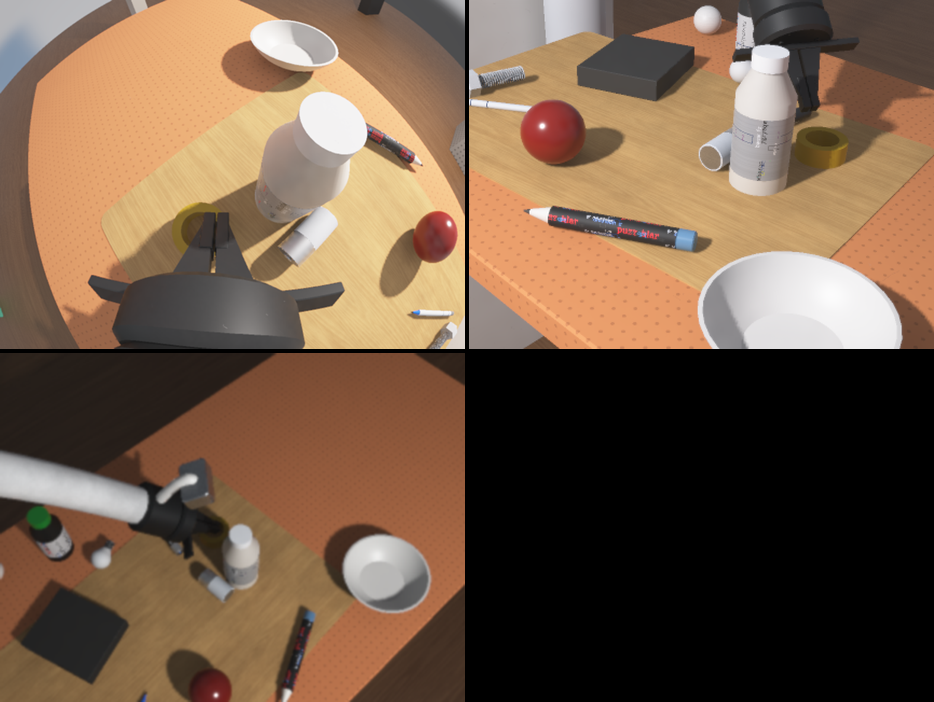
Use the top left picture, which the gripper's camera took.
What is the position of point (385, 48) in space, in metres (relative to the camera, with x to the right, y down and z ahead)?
(1.511, -1.246, 1.272)

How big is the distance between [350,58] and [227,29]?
4.716 ft

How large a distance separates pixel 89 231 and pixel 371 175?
323 millimetres

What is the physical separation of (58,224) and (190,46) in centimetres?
32.7

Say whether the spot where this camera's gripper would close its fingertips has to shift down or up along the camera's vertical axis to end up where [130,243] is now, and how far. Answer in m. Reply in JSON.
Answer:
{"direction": "down", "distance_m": 0.040}

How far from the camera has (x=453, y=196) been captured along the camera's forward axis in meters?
0.165

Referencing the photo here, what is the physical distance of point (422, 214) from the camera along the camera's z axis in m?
0.163

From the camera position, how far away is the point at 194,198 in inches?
7.36

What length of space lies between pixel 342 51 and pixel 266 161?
1710mm

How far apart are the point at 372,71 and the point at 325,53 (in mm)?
1450

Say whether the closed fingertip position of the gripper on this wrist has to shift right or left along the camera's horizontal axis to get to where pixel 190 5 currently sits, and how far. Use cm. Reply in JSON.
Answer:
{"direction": "left", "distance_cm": 9.0}

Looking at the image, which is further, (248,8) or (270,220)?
(248,8)

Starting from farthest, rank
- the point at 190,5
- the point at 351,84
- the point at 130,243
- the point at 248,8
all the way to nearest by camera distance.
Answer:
the point at 190,5 > the point at 248,8 > the point at 351,84 > the point at 130,243

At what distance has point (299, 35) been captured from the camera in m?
0.251

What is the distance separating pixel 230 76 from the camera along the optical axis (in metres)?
0.242

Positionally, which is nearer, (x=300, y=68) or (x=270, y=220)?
(x=270, y=220)

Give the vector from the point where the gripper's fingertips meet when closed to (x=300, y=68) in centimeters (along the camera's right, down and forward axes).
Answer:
(9.3, -15.7, 8.3)

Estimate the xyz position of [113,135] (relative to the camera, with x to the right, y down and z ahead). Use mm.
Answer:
(-152, -50, 221)

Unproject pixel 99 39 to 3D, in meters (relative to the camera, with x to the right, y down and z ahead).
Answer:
(-0.330, -0.333, 0.334)

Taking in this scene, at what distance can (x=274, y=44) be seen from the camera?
0.258 m

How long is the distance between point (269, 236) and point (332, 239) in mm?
63

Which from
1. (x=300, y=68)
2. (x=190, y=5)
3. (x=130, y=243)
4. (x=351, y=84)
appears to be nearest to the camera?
(x=130, y=243)

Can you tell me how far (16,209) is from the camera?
88.4 cm

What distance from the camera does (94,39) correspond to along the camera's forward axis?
1.113 feet

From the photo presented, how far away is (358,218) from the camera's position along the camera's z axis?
17.0 centimetres

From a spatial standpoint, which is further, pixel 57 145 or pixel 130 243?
pixel 57 145

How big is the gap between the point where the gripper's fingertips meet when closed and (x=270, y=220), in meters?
0.068
